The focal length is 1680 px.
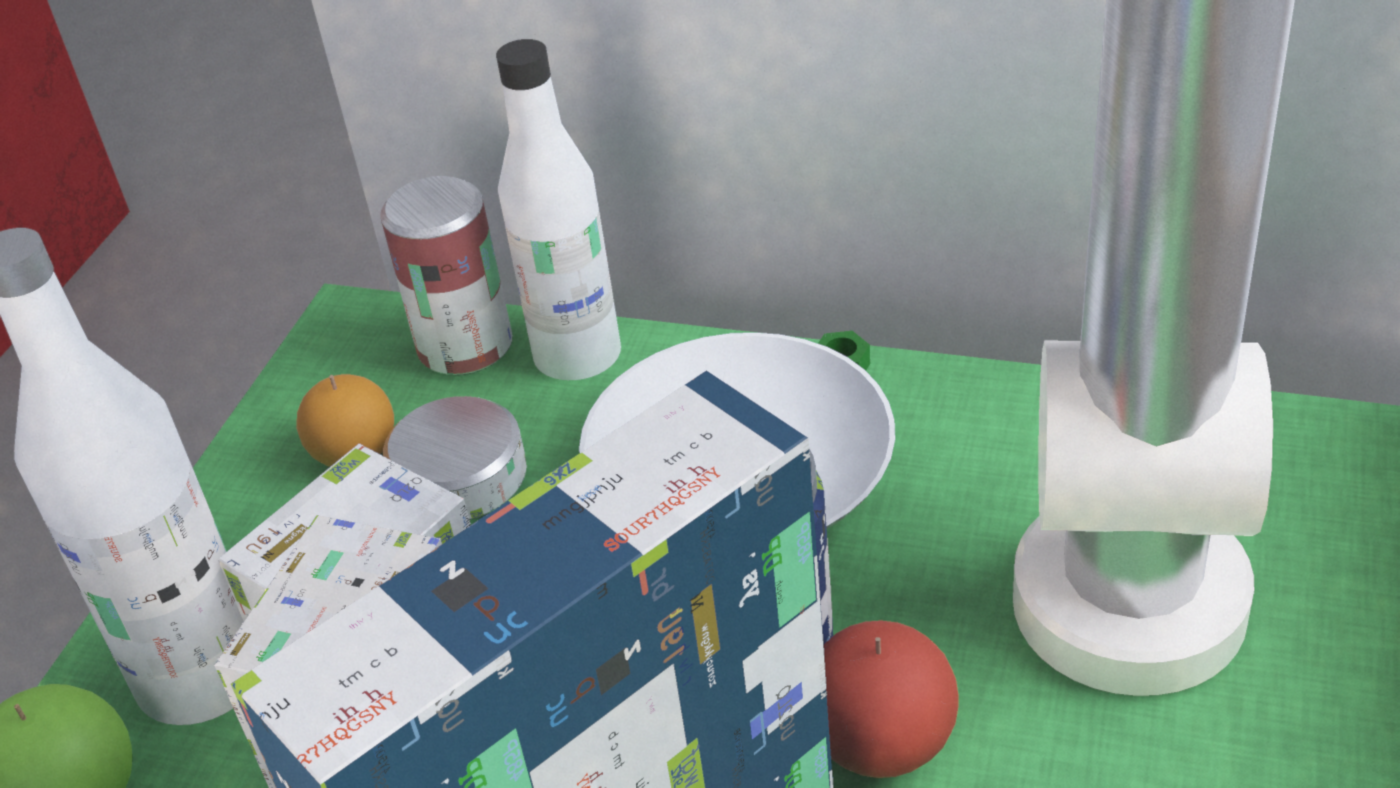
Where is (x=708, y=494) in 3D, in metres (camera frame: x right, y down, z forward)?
(0.003, 0.036, 0.599)

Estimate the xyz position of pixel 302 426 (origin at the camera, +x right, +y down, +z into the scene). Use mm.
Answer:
(-247, 20, 1045)

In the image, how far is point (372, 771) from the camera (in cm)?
53.6

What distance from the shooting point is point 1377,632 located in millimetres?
899

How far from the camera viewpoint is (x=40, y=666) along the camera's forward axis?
1.991m

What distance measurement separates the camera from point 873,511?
1.001 m

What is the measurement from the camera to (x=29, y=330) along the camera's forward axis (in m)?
0.771

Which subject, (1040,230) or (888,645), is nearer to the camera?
(888,645)

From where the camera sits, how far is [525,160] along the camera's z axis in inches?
39.94

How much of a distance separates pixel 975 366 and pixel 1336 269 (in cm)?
24.4

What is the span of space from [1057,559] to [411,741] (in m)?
0.470

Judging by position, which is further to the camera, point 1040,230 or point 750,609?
point 1040,230

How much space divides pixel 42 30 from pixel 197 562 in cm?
182.7

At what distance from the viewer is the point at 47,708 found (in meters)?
0.851

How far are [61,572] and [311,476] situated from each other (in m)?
1.186

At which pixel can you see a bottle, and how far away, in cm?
(553, 225), 103.3 cm

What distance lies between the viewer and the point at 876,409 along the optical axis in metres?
1.016

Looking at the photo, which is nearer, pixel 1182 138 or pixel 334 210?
pixel 1182 138
